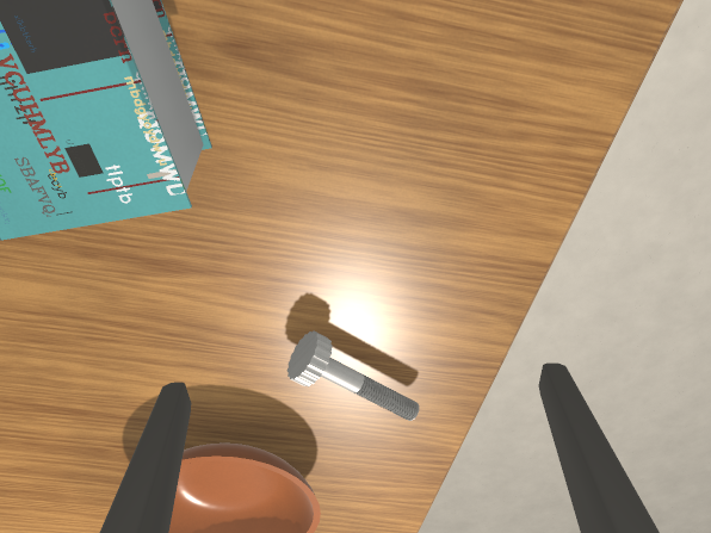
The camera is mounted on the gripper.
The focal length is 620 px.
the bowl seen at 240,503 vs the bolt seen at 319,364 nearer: the bolt
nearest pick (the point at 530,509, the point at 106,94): the point at 106,94
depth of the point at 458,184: 0.19m
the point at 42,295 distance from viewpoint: 0.22m
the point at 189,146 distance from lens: 0.17m
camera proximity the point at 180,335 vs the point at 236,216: the point at 236,216
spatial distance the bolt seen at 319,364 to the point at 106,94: 0.11m
